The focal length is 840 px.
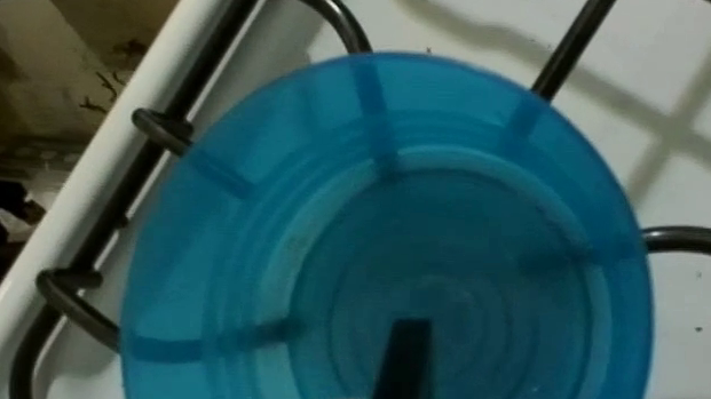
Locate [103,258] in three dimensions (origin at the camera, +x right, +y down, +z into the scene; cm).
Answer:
(-8.6, 2.1, 30.7)

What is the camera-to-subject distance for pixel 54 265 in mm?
303

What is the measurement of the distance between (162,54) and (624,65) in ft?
0.510

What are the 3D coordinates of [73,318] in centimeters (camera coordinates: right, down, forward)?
(-8.8, 3.8, 28.1)

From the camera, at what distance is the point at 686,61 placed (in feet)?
0.856

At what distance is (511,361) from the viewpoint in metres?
0.181

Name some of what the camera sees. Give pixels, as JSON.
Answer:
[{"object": "bowl", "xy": [484, 241]}]

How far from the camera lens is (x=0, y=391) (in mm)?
306

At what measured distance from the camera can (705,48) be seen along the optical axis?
0.259 metres

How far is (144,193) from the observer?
305 millimetres

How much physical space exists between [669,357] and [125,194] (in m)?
0.188

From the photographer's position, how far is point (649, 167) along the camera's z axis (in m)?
0.259

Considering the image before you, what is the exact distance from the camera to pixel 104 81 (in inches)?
21.36
